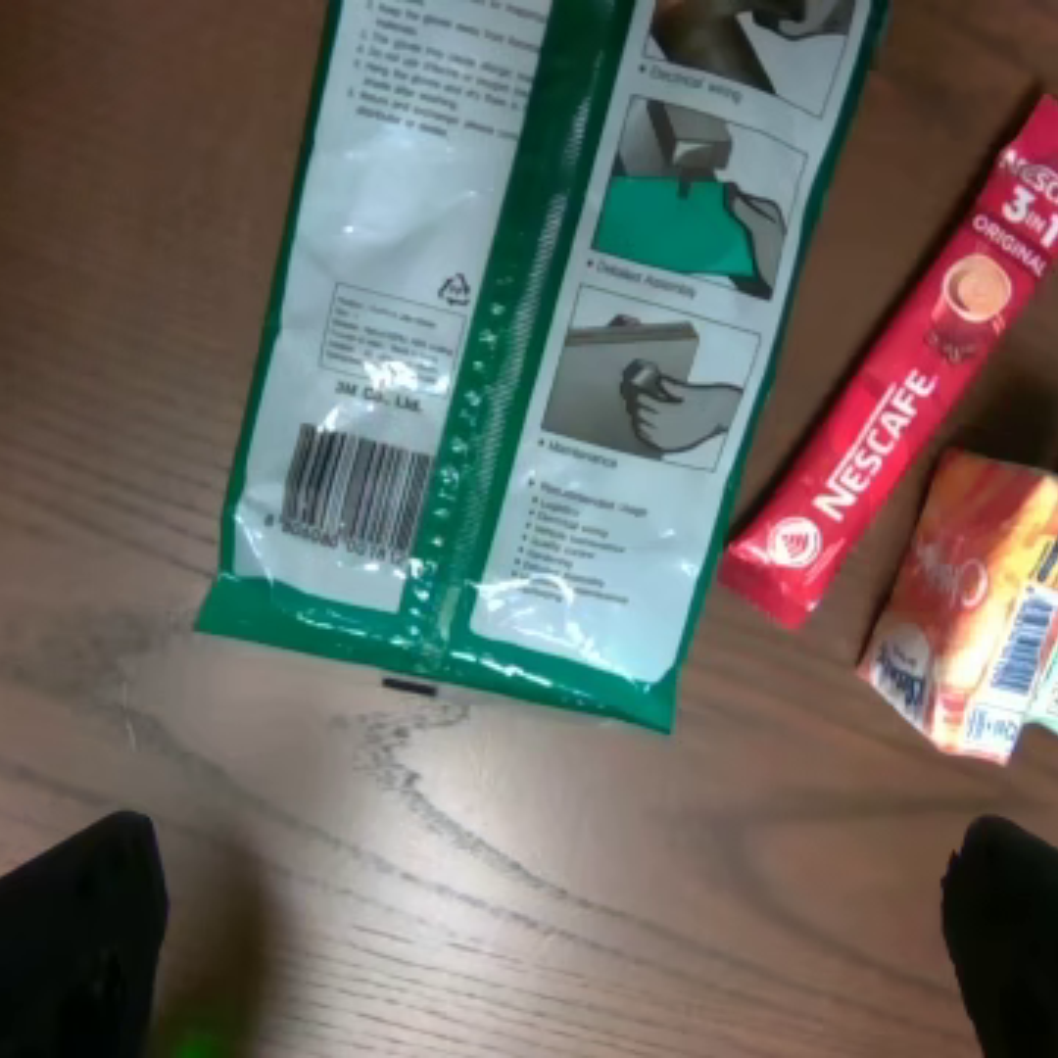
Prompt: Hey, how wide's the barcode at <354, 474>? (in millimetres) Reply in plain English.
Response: The span of the barcode at <354, 474> from edge to edge is 35 mm.

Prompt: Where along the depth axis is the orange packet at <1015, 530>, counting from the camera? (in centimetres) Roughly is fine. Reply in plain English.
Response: The orange packet at <1015, 530> appears at a camera distance of 23 cm.

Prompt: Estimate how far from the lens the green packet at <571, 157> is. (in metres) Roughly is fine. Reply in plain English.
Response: In camera coordinates, the green packet at <571, 157> has a depth of 0.24 m.

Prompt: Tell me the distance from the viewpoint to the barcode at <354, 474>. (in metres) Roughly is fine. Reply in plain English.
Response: The barcode at <354, 474> is at a depth of 0.25 m.

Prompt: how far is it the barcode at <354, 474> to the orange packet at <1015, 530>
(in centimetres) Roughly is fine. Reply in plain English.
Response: Taking depth into account, the barcode at <354, 474> and the orange packet at <1015, 530> are 17 cm apart.

